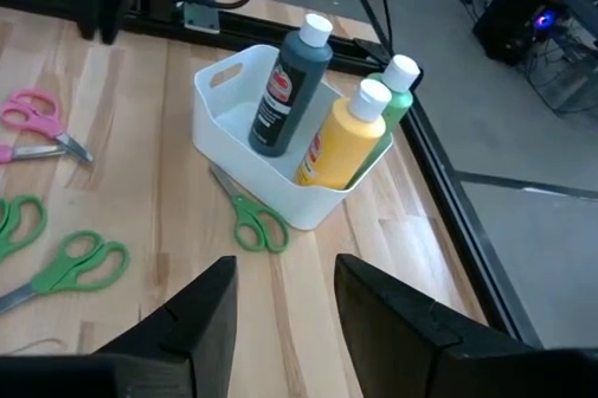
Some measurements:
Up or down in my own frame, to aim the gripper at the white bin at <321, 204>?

down

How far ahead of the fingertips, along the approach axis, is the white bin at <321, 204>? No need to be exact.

26 cm

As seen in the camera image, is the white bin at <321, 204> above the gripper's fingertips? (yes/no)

yes

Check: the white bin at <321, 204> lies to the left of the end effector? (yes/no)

no

